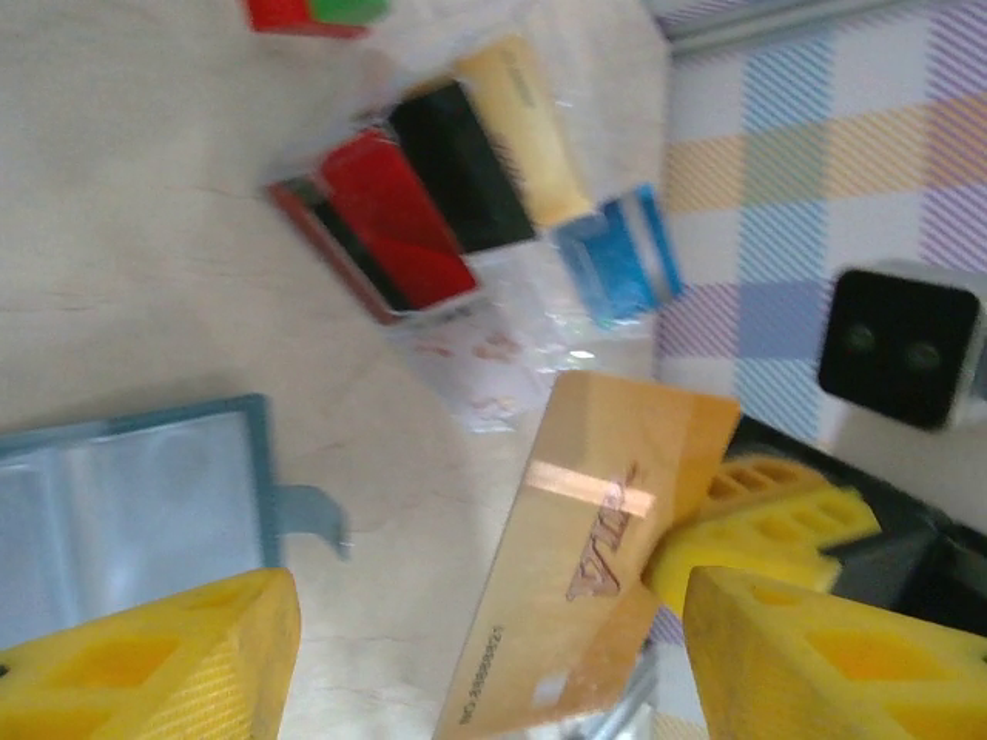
Q1. What advance is still needed to bring the fingertips level with the slate-blue card holder seen at column 125, row 511?
A1. About 9.1 centimetres.

Q2. What advance is still needed to bring the fingertips level with the blue card seen at column 620, row 255?
A2. About 25.6 centimetres.

Q3. What advance is still needed to bring the fingertips level with the thin tan-gold credit card seen at column 609, row 540?
A3. About 3.3 centimetres.

Q4. What advance is still needed to bring the fingertips level with the yellow-and-black card seen at column 486, row 147?
A4. About 20.4 centimetres.

Q5. What advance is still needed to bring the fingertips level with the red card seen at column 394, row 216?
A5. About 19.3 centimetres.

